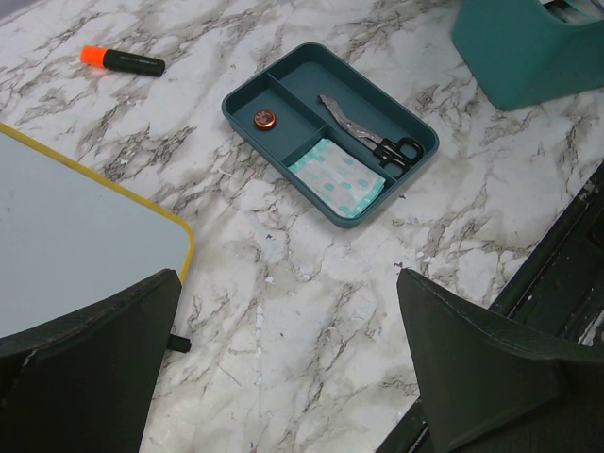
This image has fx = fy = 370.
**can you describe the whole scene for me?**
two dark gripper fingers reach in over a white and grey marble-look surface. near the top there's a teal tray with compartments holding scissors, a small round copper-coloured item and a pale dotted packet, with an orange and black highlighter off to the left. a white panel with a yellow edge sits on the left, and part of a teal container shows at the top right.

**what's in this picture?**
a robot gripper's view of a marble-patterned surface with a teal divided tray, an orange and black highlighter, and a white board with a yellow edge.

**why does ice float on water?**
ice is less dense than liquid water because water expands when it freezes.

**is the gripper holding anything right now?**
no, there's nothing between its two dark fingers.

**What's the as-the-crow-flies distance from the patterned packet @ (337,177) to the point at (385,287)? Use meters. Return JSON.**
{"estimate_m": 0.130}

